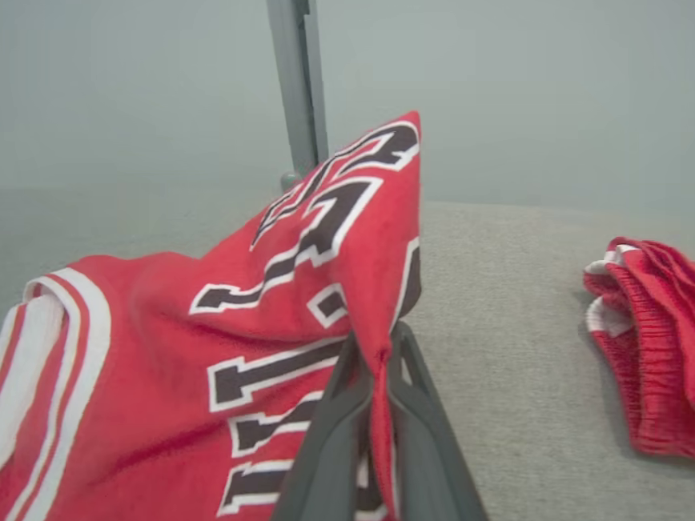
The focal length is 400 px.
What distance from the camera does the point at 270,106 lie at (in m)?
0.66

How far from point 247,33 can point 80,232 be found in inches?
16.41

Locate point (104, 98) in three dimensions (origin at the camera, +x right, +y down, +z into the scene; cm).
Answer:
(-40.5, -26.9, 70.0)

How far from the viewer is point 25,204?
0.39 m

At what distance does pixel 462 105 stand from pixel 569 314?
45.2 cm

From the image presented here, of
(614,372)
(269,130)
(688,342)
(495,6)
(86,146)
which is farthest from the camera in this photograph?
(86,146)

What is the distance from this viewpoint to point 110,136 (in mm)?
741

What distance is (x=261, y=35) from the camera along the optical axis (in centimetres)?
60.5

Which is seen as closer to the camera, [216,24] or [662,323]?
[662,323]

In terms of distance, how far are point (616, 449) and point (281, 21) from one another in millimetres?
638

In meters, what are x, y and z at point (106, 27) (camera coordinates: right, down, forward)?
(-0.360, -0.348, 0.633)

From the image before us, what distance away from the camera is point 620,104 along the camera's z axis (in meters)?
0.56

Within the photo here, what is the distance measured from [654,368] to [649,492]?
0.175 feet

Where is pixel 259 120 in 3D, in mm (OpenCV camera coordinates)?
(-144, -228, 679)

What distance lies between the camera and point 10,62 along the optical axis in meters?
0.69

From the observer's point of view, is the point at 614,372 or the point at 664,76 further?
the point at 664,76

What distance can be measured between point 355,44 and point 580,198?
0.43m

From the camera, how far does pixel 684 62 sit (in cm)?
51.0

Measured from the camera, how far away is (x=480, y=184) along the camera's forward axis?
66.5cm

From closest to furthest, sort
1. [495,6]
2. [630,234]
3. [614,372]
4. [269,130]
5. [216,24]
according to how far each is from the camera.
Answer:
[614,372], [630,234], [495,6], [216,24], [269,130]

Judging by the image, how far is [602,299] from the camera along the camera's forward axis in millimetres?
211

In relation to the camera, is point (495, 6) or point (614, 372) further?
point (495, 6)

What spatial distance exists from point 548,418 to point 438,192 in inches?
21.49
